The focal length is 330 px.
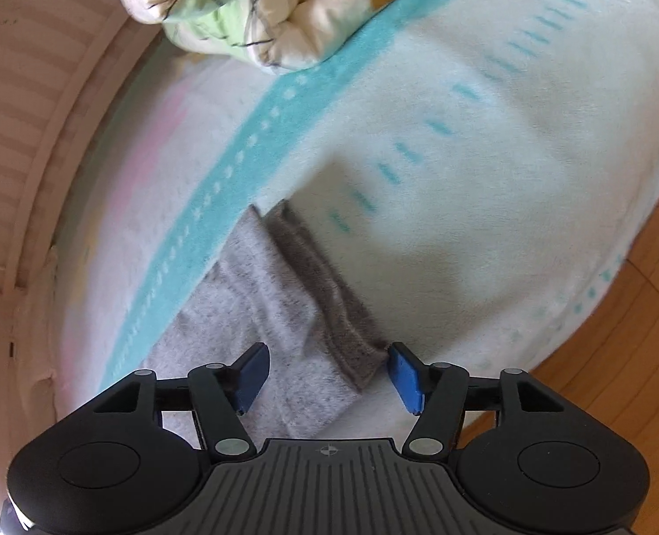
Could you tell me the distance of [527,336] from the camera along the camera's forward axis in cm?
13.0

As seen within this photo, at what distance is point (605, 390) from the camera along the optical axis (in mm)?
102

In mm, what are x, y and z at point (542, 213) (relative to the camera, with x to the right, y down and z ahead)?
(105, -28, 138)

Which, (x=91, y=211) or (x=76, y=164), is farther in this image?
(x=76, y=164)

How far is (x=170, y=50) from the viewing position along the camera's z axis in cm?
70.3

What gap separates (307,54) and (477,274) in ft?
0.656

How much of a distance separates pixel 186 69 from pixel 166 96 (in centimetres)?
7.2

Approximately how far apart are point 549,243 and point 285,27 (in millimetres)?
229

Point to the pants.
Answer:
(243, 298)

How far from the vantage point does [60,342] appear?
72.3cm

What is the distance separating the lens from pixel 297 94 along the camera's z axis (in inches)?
10.61

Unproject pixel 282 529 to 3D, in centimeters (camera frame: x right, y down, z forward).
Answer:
(-0.7, 3.9, 3.8)

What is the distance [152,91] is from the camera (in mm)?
657

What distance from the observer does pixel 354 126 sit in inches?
8.66

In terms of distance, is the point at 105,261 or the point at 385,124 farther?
the point at 105,261

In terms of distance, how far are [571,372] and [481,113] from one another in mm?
148

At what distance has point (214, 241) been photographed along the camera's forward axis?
289mm
